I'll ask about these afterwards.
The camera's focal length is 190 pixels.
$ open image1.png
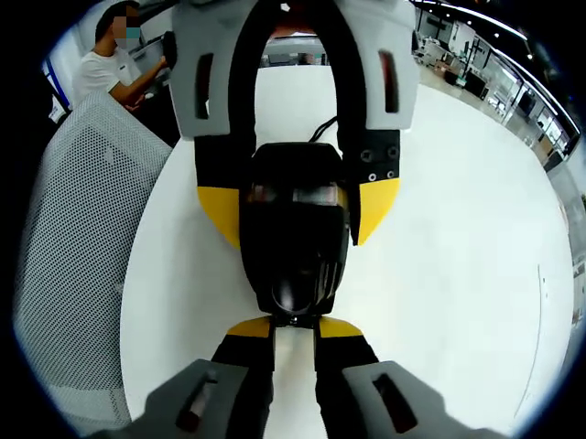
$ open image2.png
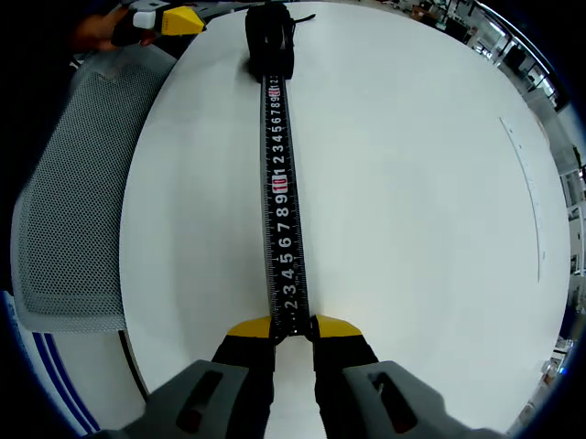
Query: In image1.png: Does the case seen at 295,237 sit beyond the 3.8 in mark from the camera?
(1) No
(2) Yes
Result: 1
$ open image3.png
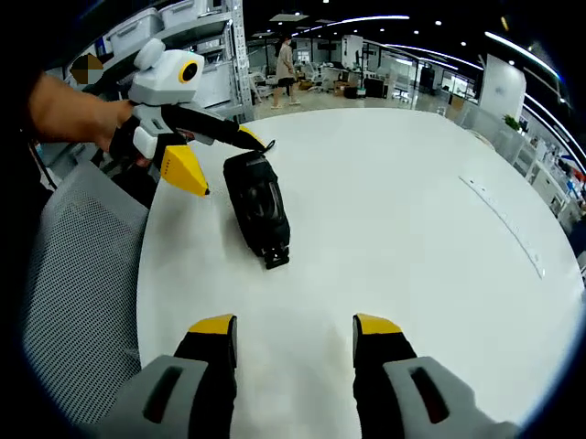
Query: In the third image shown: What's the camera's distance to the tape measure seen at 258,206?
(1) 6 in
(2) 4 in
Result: 1
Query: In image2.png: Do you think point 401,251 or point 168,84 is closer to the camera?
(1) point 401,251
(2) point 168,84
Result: 1
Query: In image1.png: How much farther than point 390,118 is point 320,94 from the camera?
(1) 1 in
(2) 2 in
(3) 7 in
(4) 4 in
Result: 3
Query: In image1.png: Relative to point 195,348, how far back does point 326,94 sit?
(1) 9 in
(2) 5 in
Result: 2
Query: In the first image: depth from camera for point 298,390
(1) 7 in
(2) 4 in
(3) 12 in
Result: 2
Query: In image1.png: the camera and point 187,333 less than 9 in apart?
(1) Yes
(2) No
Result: 1
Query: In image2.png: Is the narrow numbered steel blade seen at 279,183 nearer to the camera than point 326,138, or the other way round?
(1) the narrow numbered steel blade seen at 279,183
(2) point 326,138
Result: 1
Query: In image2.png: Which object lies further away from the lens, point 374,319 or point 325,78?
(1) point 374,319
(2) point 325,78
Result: 2
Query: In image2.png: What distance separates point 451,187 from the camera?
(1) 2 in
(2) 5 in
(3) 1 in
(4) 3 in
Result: 2
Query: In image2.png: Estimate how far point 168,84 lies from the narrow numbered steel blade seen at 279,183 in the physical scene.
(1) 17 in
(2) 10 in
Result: 2
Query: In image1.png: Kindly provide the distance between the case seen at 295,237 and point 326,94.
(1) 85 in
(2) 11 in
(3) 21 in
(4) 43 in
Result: 2
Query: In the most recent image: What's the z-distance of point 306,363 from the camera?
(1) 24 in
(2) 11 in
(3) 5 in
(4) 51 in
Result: 3
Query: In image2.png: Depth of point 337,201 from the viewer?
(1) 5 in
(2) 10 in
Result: 1
